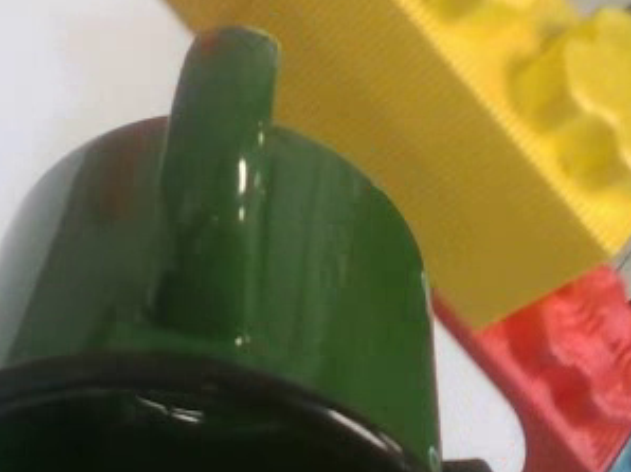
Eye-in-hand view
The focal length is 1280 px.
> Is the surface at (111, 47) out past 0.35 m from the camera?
yes
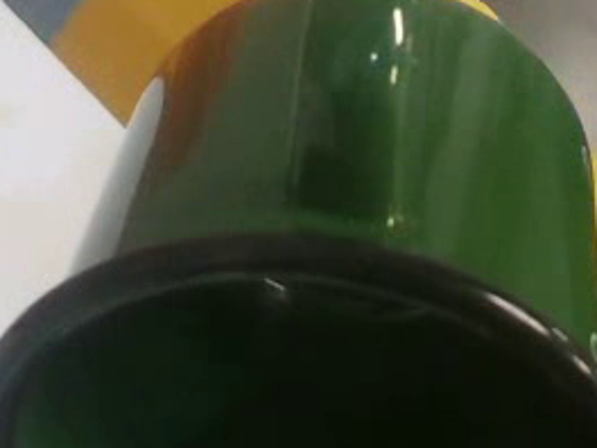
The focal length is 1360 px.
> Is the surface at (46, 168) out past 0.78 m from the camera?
no
